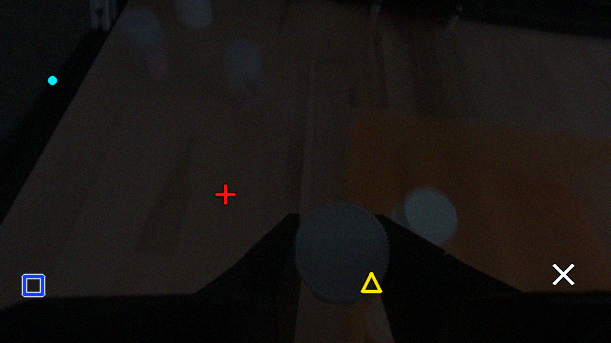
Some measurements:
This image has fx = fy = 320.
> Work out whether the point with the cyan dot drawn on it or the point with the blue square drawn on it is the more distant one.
the point with the cyan dot drawn on it
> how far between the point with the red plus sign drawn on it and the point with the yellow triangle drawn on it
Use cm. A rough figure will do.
21 cm
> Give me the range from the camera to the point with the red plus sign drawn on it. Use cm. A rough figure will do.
27 cm
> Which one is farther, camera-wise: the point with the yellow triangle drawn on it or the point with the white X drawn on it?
the point with the white X drawn on it
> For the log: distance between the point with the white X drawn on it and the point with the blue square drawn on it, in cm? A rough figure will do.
41 cm
